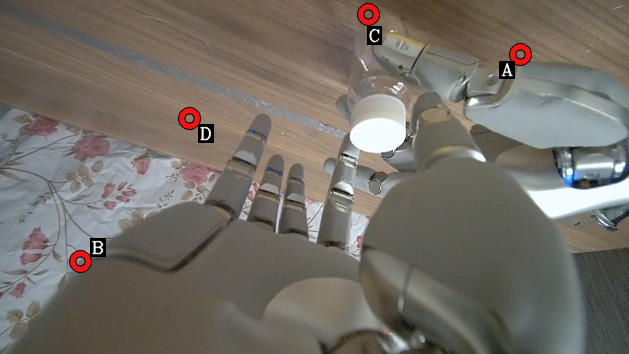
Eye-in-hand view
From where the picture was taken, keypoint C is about 8 inches away.
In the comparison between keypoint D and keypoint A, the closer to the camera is keypoint A.
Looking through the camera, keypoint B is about 16 inches away.
